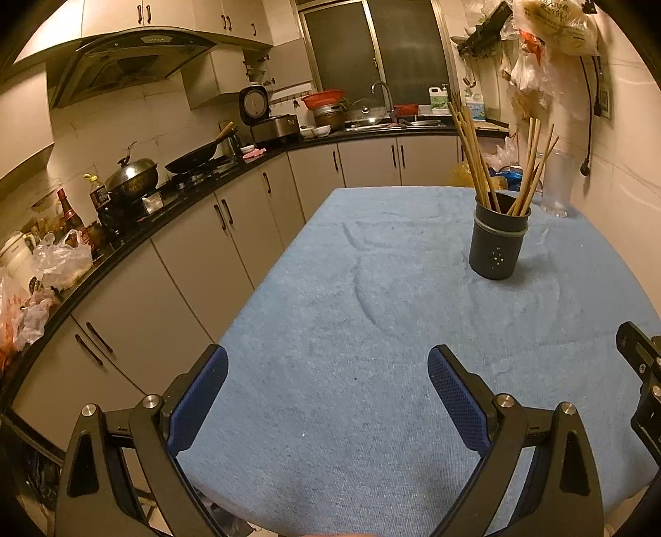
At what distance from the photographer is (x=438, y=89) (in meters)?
1.409

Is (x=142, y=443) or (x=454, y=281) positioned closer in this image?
(x=142, y=443)

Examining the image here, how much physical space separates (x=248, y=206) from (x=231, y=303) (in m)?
0.499

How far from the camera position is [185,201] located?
2.781ft

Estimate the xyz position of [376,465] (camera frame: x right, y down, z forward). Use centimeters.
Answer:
(3.8, 15.2, 15.9)

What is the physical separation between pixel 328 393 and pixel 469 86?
6.684ft

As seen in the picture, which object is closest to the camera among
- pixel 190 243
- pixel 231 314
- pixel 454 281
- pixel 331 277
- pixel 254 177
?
pixel 454 281

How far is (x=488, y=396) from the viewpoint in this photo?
0.219ft

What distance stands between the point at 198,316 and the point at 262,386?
85.8cm

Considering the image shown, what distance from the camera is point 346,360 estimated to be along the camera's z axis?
0.253m

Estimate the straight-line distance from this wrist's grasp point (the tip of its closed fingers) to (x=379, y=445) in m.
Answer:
0.122

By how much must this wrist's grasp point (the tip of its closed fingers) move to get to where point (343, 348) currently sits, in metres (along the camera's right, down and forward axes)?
(0.016, 0.044, 0.135)

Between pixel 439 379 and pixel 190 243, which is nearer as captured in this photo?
pixel 439 379

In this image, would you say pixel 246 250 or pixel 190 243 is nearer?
pixel 190 243

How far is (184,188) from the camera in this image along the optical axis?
0.987 meters

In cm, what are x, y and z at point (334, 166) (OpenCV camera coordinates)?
(3.3, -70.0, 153.9)

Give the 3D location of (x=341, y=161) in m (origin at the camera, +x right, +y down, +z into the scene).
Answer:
(0.082, -0.722, 1.499)

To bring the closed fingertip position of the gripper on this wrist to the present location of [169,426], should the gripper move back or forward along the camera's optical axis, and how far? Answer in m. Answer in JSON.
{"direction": "back", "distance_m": 0.074}

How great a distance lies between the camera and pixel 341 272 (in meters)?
0.378

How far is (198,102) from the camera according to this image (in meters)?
1.233

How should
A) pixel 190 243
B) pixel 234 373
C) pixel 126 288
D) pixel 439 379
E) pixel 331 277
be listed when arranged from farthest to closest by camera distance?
pixel 190 243, pixel 126 288, pixel 331 277, pixel 234 373, pixel 439 379

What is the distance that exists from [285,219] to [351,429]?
152.9 centimetres

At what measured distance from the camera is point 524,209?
25.1 centimetres

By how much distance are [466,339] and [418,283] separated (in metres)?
0.108

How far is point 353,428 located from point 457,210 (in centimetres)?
46.9

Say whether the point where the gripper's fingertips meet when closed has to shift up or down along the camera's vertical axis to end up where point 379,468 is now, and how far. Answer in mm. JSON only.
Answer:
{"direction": "down", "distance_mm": 119}

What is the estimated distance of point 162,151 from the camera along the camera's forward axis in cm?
116.2
